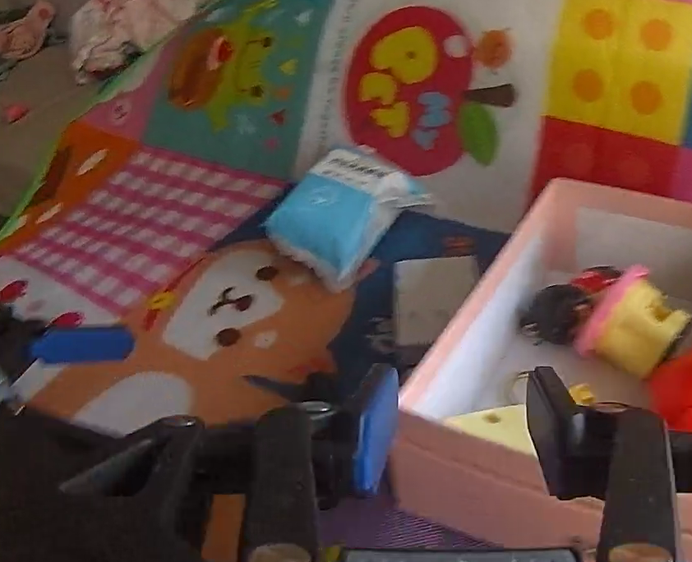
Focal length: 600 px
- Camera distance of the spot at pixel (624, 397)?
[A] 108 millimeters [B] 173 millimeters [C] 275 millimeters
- [C]
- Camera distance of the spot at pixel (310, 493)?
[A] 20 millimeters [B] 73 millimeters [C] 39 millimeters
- [B]
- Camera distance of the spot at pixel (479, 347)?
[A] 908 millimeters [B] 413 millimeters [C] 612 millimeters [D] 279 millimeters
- [D]
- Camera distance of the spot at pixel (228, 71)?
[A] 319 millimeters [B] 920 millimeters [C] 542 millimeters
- [C]
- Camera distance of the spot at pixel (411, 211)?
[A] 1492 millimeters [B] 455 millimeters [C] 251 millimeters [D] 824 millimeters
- [B]
